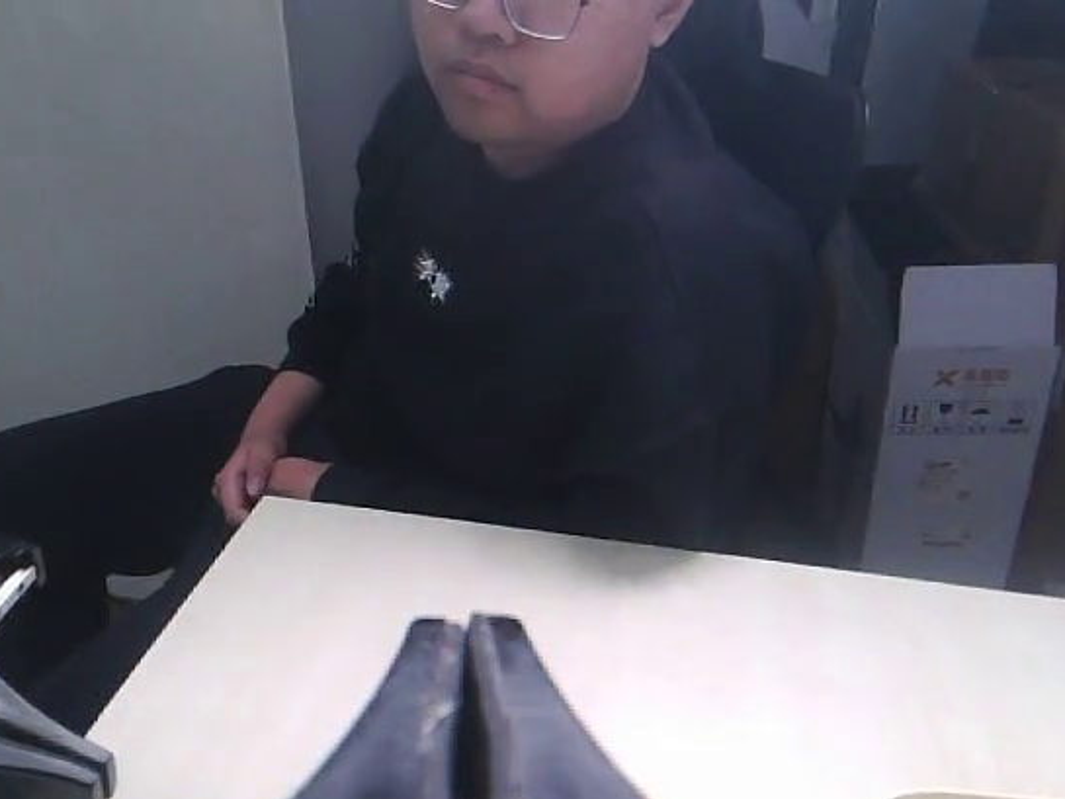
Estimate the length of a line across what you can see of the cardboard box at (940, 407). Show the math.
Actual size ≈ 36.2 cm
Endpoints: (829, 393), (1044, 421)
Apparent size = √((1044 − 829)² + (421 − 393)²) = 217 px
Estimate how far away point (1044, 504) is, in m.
1.524
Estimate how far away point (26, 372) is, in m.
1.411
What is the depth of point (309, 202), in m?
1.326
